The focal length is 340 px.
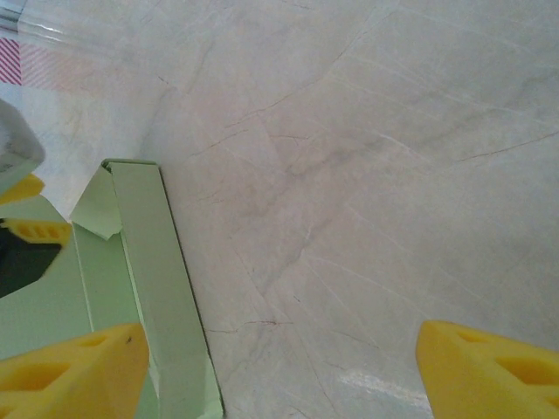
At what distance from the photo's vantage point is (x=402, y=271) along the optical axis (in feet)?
0.449

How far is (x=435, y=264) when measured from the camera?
128 millimetres

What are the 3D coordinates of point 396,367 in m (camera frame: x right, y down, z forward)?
(0.050, 0.065, 0.140)

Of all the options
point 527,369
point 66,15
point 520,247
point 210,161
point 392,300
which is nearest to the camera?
point 527,369

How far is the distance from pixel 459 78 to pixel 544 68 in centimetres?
2.4

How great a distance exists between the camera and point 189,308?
0.775 feet

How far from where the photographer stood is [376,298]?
14.5cm

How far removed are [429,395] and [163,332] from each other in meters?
0.173

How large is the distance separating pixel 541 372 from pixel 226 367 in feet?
0.614

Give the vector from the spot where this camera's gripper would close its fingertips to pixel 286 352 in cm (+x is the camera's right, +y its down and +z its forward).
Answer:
(0.5, 4.1, 9.0)

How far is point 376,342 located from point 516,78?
4.37 inches

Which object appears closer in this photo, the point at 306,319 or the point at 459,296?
the point at 459,296

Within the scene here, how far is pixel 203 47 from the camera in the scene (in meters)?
0.225

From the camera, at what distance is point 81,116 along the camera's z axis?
39.8cm

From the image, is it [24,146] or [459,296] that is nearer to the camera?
[459,296]

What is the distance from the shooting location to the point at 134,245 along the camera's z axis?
229 millimetres

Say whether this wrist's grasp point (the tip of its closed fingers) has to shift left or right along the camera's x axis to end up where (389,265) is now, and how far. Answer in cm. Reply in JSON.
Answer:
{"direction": "right", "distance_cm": 4.5}

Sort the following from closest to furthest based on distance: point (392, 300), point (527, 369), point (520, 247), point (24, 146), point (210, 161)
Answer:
point (527, 369) < point (520, 247) < point (392, 300) < point (24, 146) < point (210, 161)

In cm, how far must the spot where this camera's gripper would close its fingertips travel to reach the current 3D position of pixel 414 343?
7.0

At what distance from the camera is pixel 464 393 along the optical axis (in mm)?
72

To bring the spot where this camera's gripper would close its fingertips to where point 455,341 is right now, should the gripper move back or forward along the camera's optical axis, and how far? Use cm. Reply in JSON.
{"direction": "back", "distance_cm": 1.7}

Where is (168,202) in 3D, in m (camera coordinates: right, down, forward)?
(-0.083, -0.007, 0.264)

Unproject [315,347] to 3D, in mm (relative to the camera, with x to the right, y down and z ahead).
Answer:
(20, 68, 169)

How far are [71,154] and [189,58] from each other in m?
0.282

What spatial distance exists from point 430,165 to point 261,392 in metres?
0.156

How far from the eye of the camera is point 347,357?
0.514ft

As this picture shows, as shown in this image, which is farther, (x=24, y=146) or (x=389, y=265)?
(x=24, y=146)
